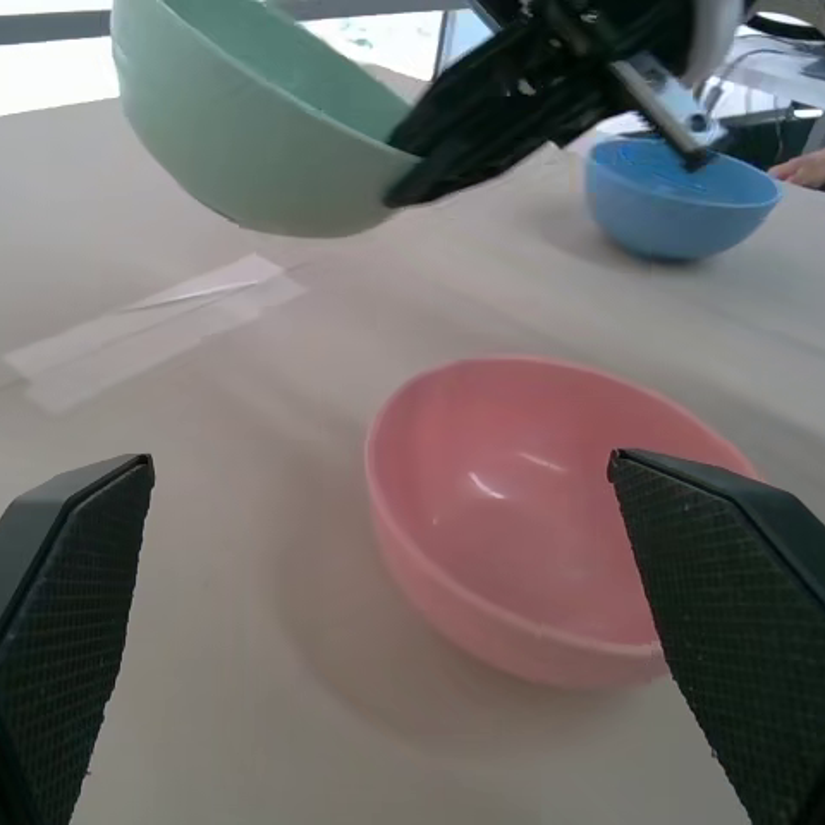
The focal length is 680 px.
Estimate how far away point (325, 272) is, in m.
0.452
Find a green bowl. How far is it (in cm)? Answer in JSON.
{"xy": [262, 121], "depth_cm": 20.2}
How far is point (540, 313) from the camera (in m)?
0.431
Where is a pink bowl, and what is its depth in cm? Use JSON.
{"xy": [502, 537], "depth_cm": 26.4}
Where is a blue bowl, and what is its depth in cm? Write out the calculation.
Location: (667, 213)
Edges: (586, 184), (760, 224)
Span in the image = √((760 − 586)² + (224 − 184)²) = 179 px
Physical span ≈ 11.8 cm
Distance from the camera = focal length × physical span ÷ span in the image = 680 × 11.8 ÷ 179 = 44.8 cm
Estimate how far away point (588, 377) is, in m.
0.270
